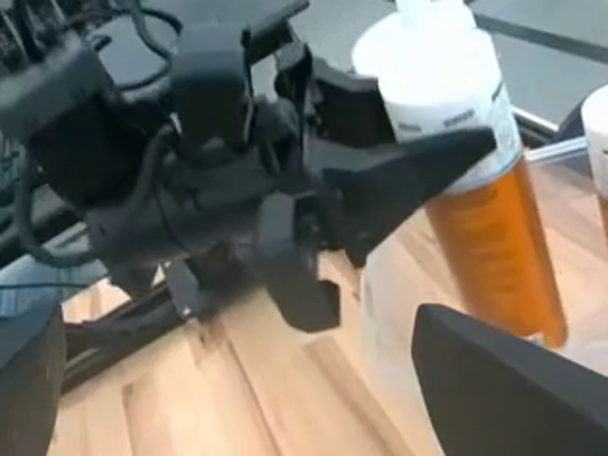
**Is point <176, 238> less than 58 cm away from where the picture was taken?**
yes

**Find the real distance, not the image one, between point <271, 227> and the sealant tube @ <498, 250>. Use cm. A rough figure will do.**
15 cm

**What depth does the camera see the sealant tube @ <498, 250> at? Use cm. A rough figure will do.**
35 cm

**Give me the depth of point <271, 227>. Use cm. A rough figure will do.**
26 cm

**Distance between point <358, 310> and point <541, 14> please
Use cm. A rough figure will do.**
236 cm

